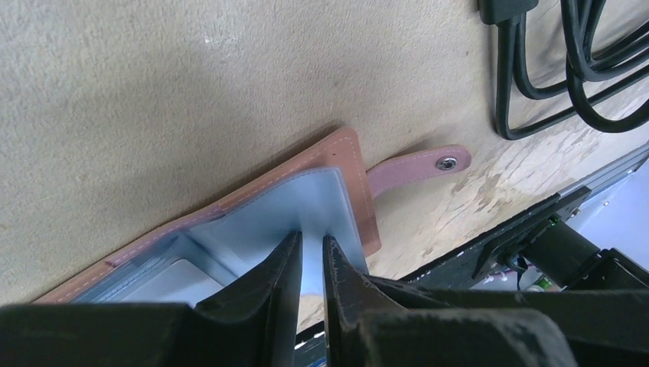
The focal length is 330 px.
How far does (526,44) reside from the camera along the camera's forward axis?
0.165 metres

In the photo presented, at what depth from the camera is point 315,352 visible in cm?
28.9

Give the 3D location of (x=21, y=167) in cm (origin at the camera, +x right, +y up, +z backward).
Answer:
(-7.9, 0.5, -8.3)

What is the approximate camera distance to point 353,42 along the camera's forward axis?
0.111 meters

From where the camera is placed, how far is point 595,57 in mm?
202

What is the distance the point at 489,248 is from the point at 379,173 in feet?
0.858

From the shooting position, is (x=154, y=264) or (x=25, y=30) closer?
(x=25, y=30)

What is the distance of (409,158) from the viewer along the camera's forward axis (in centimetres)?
16.4

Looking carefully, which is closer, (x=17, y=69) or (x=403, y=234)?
(x=17, y=69)

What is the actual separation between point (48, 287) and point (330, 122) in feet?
0.374

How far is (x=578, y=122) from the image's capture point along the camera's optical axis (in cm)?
28.0

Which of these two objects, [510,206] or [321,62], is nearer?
[321,62]

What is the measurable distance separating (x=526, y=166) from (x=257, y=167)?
0.820 feet

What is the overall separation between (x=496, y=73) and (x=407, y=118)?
0.188ft

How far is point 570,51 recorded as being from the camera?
0.500 ft

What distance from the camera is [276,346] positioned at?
0.235 ft

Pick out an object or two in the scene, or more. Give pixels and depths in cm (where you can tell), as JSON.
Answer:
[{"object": "thin pale blue-grey credit cards", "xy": [180, 278], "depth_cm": 13.0}, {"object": "looped black cables", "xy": [572, 51]}, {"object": "mottled beige table", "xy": [153, 92], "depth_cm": 8.9}]

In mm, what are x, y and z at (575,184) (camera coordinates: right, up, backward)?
(315, 2, -416)
